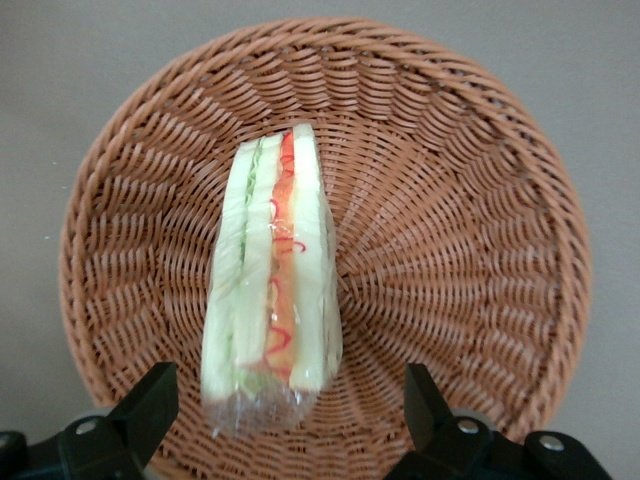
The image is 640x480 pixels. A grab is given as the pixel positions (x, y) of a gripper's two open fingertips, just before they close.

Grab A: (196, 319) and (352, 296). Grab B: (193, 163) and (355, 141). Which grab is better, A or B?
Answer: A

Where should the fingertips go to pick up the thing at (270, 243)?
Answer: [[192, 285], [356, 317]]

